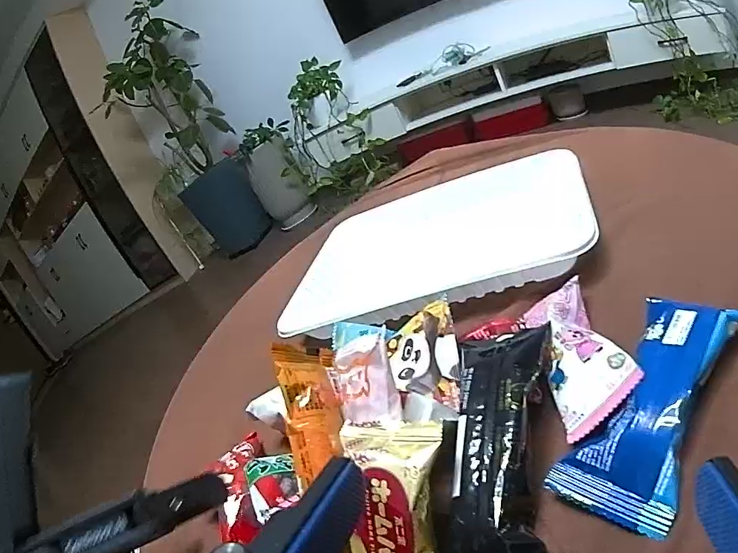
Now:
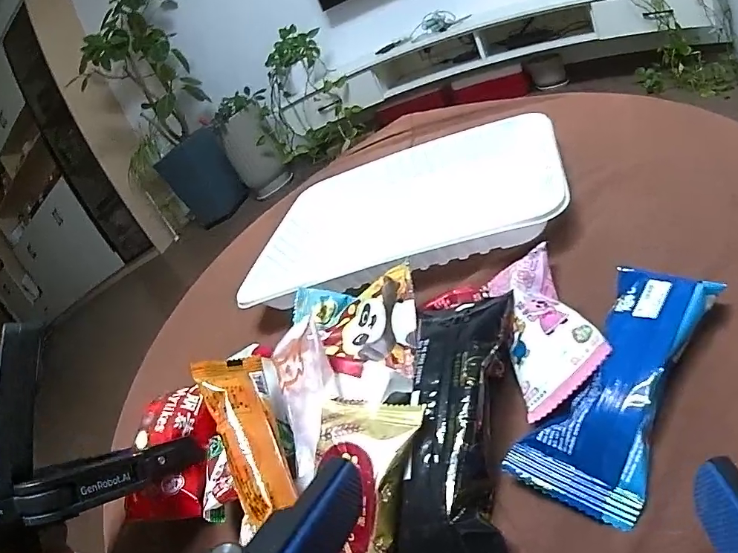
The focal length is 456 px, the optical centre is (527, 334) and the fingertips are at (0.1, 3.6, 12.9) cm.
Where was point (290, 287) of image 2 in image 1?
[328, 319]
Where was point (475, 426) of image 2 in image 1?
[519, 447]
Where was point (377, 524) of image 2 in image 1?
[417, 540]
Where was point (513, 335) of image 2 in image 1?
[551, 363]
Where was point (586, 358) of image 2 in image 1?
[620, 383]
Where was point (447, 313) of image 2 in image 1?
[487, 343]
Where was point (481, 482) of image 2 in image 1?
[524, 499]
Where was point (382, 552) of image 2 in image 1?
out of view
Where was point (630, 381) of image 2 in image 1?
[661, 403]
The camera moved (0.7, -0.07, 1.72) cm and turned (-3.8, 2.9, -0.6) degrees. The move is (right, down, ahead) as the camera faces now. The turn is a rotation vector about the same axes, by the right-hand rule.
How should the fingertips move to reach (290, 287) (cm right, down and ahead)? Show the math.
Match in image 1: (328, 319)
Lens distortion: too large to triangulate
Estimated depth ≈ 29.0 cm
Right of the camera ≈ -16.8 cm
Down from the camera ≈ -3.4 cm
From the fingertips = (right, down, depth) - fingertips = (-16.8, -3.4, 29.0) - (0.1, 3.6, 12.9) = (-16.9, -7.0, 16.1) cm
Between the fingers? no
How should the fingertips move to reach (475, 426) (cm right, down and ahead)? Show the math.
Match in image 1: (519, 447)
Lens distortion: small
Corrected for the turn = (519, 447) rotated by (3.8, -2.9, 0.6) degrees = (495, 415)
Shift in x = 495 - 475 = 20 px
Pixels from centre = 495 - 527 = -32 px
Depth = (focal length * move right - pixels from centre * move ahead) / shift = (456 * 0.7 - (-32) * 1.72) / 20 = (319.2 - (-55.04)) / 20 = 374.24 / 20 = 18.7 cm
Right of the camera = (x - centre x) * depth / focal length = (475 - 527) * 18.7 / 456 = -2.1 cm
Down from the camera = (y - centre y) * depth / focal length = (426 - 334) * 18.7 / 456 = 3.8 cm
From the fingertips = (right, down, depth) - fingertips = (-2.1, 3.8, 18.7) - (0.1, 3.6, 12.9) = (-2.2, 0.2, 5.8) cm
Between the fingers? no
